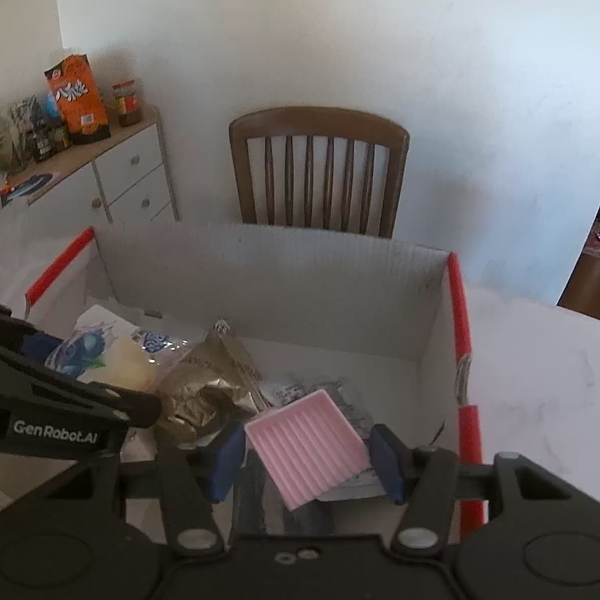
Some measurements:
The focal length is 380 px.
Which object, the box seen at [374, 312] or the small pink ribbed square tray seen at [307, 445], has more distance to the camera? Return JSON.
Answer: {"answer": "box"}
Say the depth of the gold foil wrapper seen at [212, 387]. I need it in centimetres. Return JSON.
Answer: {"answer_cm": 23.0}
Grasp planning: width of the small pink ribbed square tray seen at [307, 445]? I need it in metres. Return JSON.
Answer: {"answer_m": 0.038}
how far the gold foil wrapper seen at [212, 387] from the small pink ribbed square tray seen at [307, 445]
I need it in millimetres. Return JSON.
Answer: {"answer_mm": 106}
